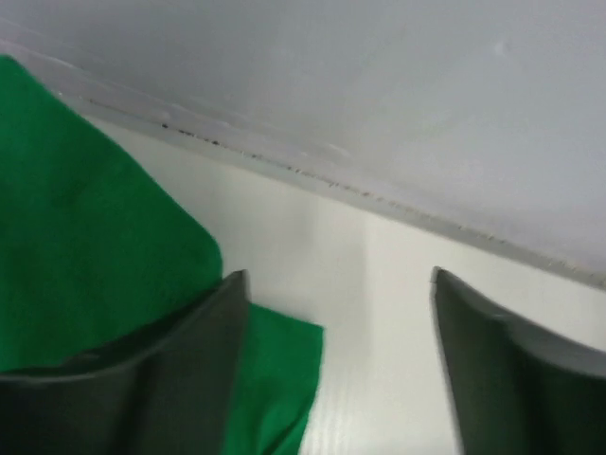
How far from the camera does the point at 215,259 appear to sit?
0.160 metres

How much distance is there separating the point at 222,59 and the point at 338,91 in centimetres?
3.7

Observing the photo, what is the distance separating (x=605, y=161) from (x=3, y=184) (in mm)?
217

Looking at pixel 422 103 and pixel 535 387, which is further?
pixel 422 103

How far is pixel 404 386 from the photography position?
209 mm

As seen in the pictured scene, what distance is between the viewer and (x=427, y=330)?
225 millimetres

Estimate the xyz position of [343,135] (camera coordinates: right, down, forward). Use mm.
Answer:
(16, -36, 159)

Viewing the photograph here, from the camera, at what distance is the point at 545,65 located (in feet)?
0.366

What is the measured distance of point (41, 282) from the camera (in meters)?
0.131

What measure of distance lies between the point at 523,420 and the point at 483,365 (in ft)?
0.068

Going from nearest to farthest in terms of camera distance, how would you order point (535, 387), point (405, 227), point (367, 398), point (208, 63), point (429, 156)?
1. point (535, 387)
2. point (208, 63)
3. point (429, 156)
4. point (367, 398)
5. point (405, 227)

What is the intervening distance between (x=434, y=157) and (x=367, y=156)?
2.8 cm

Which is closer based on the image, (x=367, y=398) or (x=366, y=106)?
(x=366, y=106)

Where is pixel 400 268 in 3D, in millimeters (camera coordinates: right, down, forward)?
(53, 23, 220)

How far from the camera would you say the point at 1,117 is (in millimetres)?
129

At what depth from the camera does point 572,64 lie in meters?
0.110

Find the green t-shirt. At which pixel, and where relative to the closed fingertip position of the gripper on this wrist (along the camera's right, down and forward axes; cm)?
(61,237), offset (-8.8, -1.6, -1.4)

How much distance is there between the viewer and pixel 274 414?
164 millimetres
